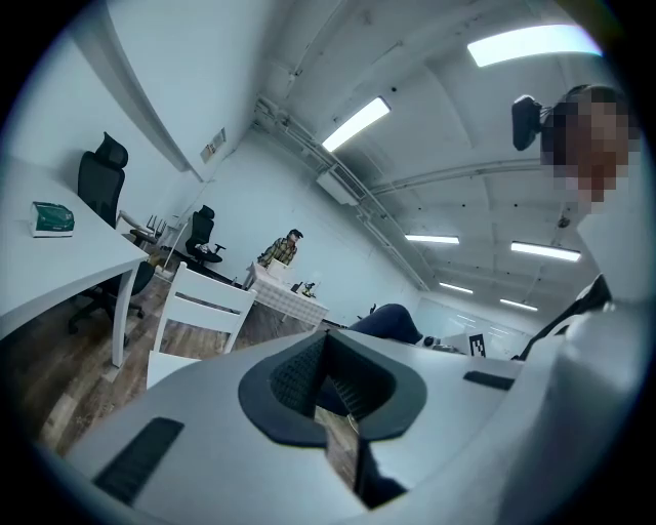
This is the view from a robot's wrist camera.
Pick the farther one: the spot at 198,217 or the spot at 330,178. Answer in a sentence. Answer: As for the spot at 198,217 and the spot at 330,178, the farther away is the spot at 330,178.
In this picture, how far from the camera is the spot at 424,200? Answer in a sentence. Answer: The range from the camera to the spot at 424,200 is 2.94 m.
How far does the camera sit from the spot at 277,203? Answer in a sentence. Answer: Relative to the camera, the spot at 277,203 sits at a depth of 3.01 m.
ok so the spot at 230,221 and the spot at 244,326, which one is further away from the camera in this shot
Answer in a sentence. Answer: Of the pair the spot at 230,221 and the spot at 244,326, the one farther out is the spot at 230,221.
